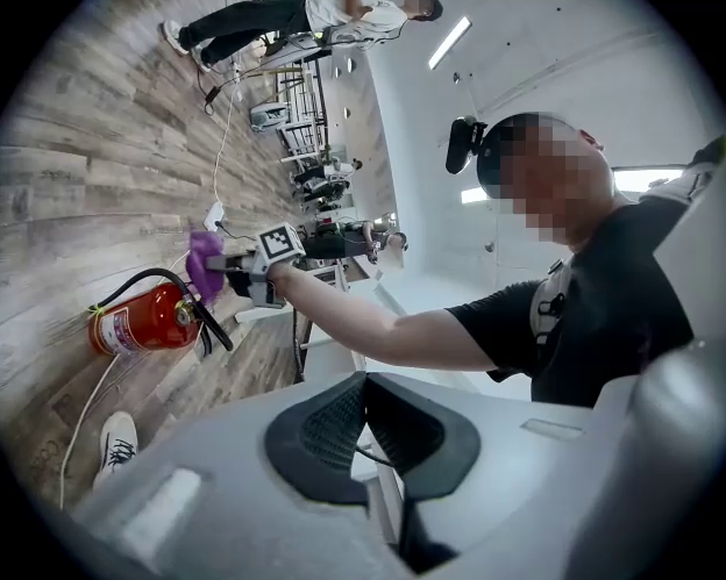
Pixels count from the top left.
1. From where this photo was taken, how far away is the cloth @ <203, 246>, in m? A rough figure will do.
Maybe 0.3 m.
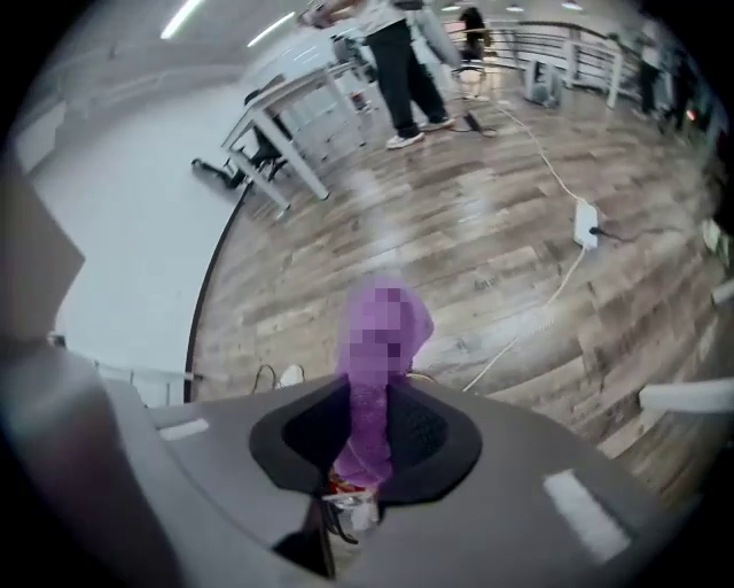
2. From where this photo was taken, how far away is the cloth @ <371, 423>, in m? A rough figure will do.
Maybe 0.1 m.
